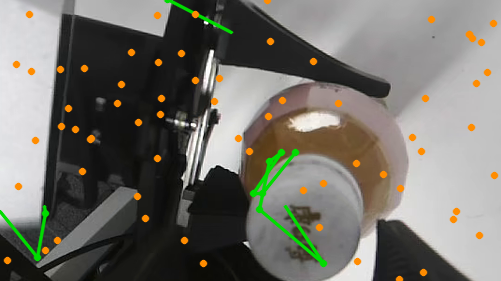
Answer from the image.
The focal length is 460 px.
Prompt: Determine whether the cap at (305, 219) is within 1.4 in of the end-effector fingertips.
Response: yes

